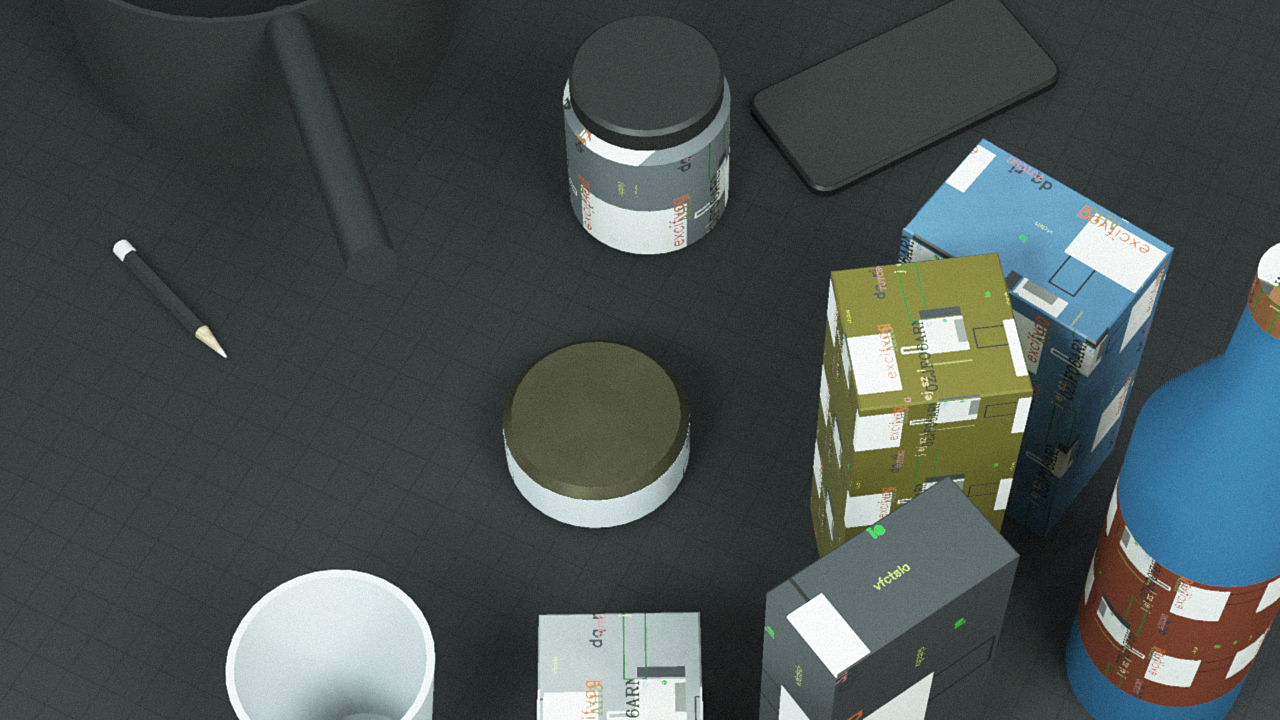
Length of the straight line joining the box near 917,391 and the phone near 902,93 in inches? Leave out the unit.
13.6
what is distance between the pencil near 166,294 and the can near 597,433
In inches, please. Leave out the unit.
9.2
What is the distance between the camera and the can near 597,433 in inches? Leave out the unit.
41.7
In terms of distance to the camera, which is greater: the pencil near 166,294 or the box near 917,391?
pencil
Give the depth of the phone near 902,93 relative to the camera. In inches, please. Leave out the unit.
47.0
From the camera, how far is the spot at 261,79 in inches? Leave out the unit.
44.3
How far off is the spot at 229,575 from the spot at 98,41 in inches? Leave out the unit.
10.8
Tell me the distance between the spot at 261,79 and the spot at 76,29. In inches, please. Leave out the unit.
4.3
